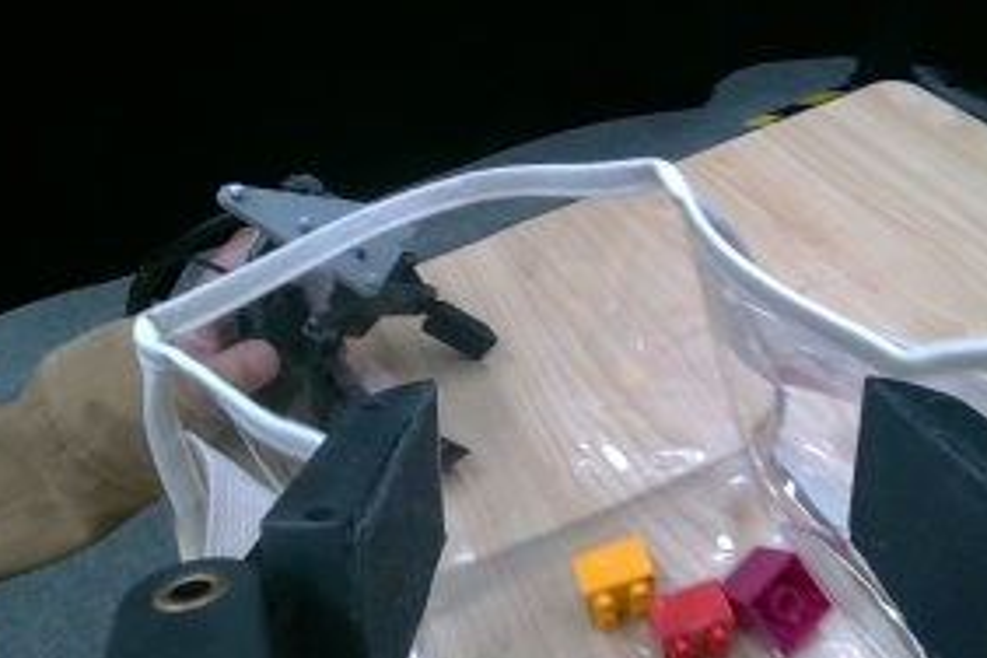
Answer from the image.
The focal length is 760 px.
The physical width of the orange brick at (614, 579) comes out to 0.03 m.
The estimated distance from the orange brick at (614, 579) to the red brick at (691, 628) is 0.04 m.
